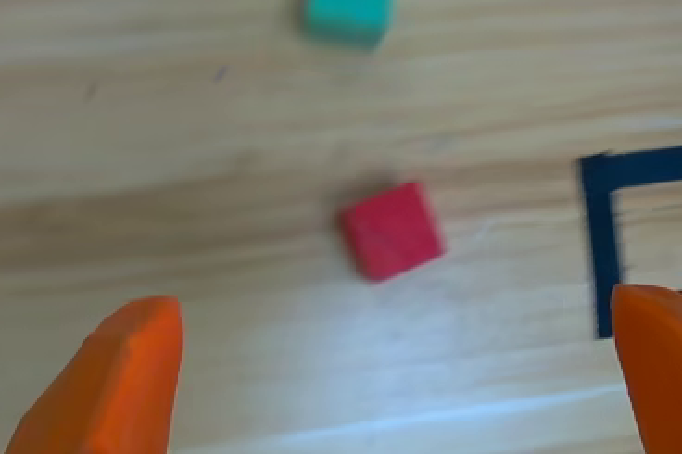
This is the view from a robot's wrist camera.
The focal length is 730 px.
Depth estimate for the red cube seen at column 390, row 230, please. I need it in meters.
0.354
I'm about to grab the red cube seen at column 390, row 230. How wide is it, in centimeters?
4.2
